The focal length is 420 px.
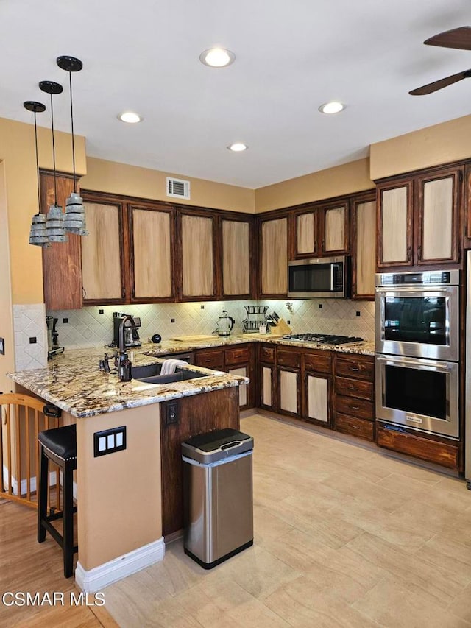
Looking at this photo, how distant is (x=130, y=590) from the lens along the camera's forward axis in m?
2.16

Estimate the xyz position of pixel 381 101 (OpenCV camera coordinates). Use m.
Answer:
(1.03, -1.50, 2.98)

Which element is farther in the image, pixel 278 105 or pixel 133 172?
pixel 133 172

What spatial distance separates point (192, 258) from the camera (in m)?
4.99

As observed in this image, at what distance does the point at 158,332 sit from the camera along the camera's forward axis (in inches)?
197

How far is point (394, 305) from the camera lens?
3.70m

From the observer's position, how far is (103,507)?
2.18 meters

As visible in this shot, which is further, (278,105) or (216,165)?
(216,165)

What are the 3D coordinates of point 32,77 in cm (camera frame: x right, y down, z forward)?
(-124, -143, 255)

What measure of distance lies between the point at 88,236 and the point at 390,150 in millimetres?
2926

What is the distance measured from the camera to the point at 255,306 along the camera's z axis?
19.6ft

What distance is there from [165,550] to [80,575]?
0.50m

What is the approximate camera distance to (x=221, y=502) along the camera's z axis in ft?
7.65

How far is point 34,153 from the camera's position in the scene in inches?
126

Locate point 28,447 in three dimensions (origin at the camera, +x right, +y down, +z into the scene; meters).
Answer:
(-1.46, 0.94, 2.96)

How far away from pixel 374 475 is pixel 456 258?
1892 mm

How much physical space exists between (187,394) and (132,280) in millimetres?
2316

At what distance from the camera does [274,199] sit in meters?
5.34

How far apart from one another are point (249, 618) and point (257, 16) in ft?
9.33

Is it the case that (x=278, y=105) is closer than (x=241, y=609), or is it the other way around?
(x=241, y=609)

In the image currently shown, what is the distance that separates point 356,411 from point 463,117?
2680 millimetres

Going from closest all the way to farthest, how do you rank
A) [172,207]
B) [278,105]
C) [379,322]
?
[278,105] → [379,322] → [172,207]

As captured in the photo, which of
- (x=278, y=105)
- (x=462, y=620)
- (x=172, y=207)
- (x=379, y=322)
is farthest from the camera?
(x=172, y=207)
